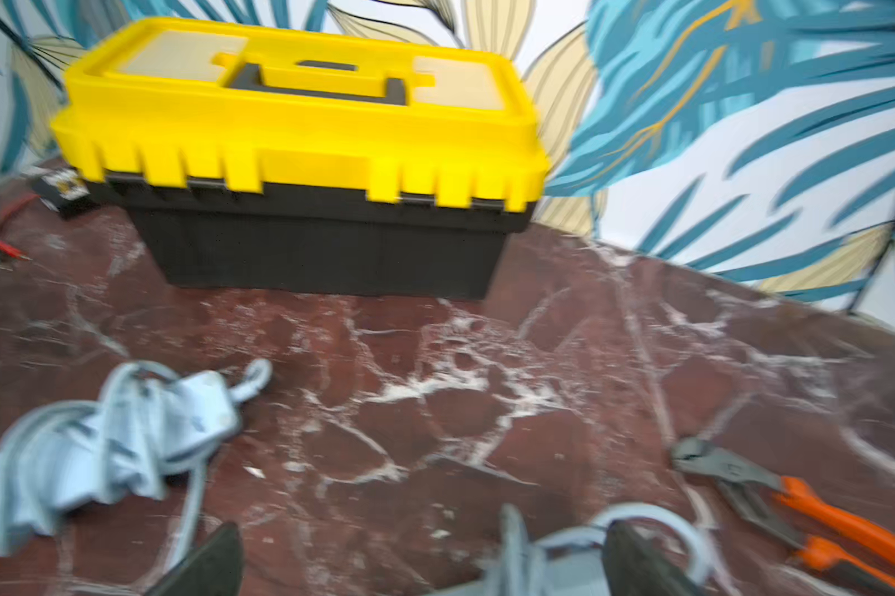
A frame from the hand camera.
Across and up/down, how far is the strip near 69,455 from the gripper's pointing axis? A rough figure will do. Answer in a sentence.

It's 9 inches to the left and 3 inches down in the gripper's frame.

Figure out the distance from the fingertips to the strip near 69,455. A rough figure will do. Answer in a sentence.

It measures 10 inches.

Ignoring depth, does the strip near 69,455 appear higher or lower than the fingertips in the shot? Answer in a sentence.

In the shot, the strip near 69,455 appears higher than the fingertips.

